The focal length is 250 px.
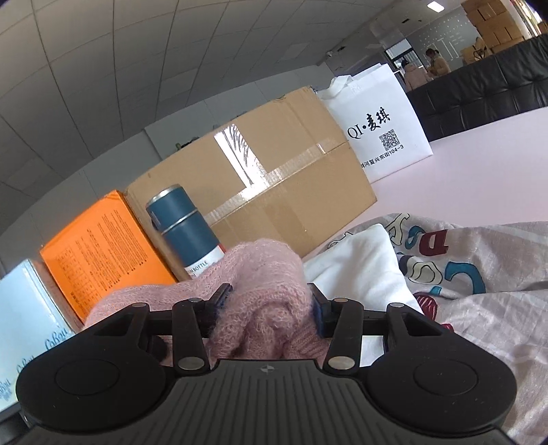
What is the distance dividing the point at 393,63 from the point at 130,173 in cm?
614.5

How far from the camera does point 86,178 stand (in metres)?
3.23

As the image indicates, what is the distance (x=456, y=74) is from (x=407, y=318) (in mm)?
1611

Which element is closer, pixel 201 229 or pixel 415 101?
pixel 201 229

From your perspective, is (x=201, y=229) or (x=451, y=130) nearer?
(x=201, y=229)

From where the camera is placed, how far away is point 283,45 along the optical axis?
11.255 feet

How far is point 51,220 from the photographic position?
9.516ft

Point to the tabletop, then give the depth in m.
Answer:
(480, 171), 0.302 m

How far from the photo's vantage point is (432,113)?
1208mm

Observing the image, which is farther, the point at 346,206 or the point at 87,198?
the point at 87,198

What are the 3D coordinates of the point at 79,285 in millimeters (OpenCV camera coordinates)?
(-313, 98, 343)

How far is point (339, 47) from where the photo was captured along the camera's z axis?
15.100 feet

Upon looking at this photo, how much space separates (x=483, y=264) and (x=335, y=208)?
1.158ft

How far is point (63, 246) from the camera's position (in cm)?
33.4

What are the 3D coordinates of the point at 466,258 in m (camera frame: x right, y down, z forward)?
(0.142, 0.021, 0.138)

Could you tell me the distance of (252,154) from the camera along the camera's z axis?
0.43 m

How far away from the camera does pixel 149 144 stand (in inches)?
145.24

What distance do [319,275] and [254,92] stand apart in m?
4.93
